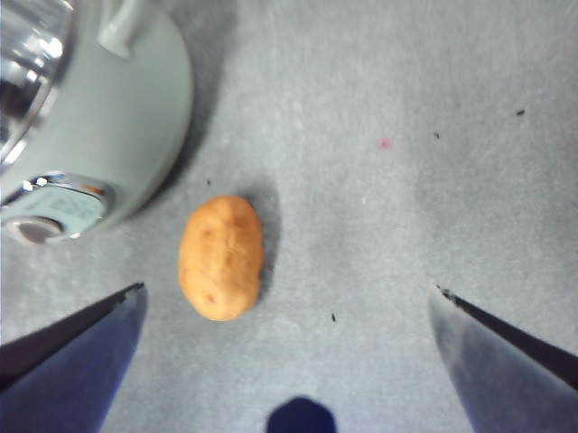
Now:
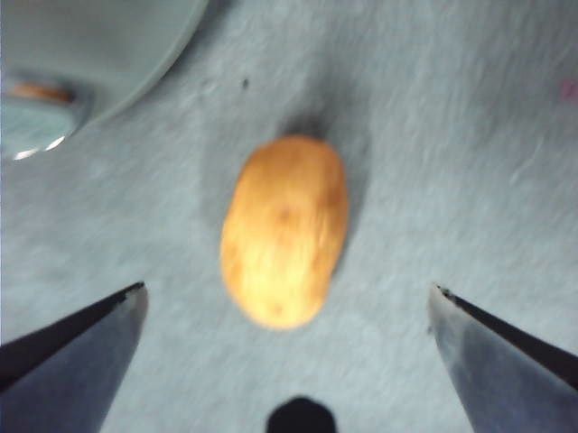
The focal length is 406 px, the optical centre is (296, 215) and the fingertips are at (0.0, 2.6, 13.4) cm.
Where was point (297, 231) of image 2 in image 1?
[214, 241]
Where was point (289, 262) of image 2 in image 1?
[211, 262]
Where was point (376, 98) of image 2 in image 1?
[278, 174]
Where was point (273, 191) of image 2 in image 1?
[201, 221]
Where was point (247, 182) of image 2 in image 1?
[190, 222]
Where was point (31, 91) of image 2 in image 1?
[80, 187]
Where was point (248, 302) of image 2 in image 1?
[193, 297]
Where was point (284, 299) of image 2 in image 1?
[212, 289]
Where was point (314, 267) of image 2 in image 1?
[229, 264]
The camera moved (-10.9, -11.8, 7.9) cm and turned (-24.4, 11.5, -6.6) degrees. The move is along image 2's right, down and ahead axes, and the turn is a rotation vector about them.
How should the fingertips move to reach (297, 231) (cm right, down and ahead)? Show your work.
In image 1: (214, 241)
Lens distortion: small
With the camera's turn undone = (214, 241) rotated by (24.4, -11.5, 6.6) degrees = (121, 40)
Shift in y = 40 − 231 = -191 px
Pixels from centre = 40 − 215 = -175 px
Depth = (focal length × move down − pixels from centre × move ahead) ÷ shift = (406 × (-11.8) − (-175) × 7.9) ÷ (-191) = (-4790.8 − (-1382.5)) ÷ (-191) = -3408.3 ÷ (-191) = 17.8 cm
Right of the camera = (x − centre x) × depth ÷ focal length = (297 − 296) × 17.8 ÷ 406 = 0.0 cm
Down from the camera = (y − centre y) × depth ÷ focal length = (231 − 215) × 17.8 ÷ 406 = 0.7 cm
Offset = (right, down, depth) − fingertips = (0.0, 0.7, 17.8) − (0.0, 2.6, 13.4) = (0.0, -1.9, 4.4) cm
Between the fingers? no
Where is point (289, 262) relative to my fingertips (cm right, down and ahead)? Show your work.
In image 1: (211, 262)
Lens distortion: small
With the camera's turn undone = (211, 262) rotated by (24.4, -11.5, 6.6) degrees = (118, 65)
Shift in y = 65 − 262 = -197 px
Pixels from centre = 65 − 215 = -150 px
Depth = (focal length × move down − pixels from centre × move ahead) ÷ shift = (406 × (-11.8) − (-150) × 7.9) ÷ (-197) = (-4790.8 − (-1185)) ÷ (-197) = -3605.8 ÷ (-197) = 18.3 cm
Right of the camera = (x − centre x) × depth ÷ focal length = (289 − 296) × 18.3 ÷ 406 = -0.3 cm
Down from the camera = (y − centre y) × depth ÷ focal length = (262 − 215) × 18.3 ÷ 406 = 2.1 cm
Offset = (right, down, depth) − fingertips = (-0.3, 2.1, 18.3) − (0.0, 2.6, 13.4) = (-0.3, -0.5, 4.9) cm
Between the fingers? no
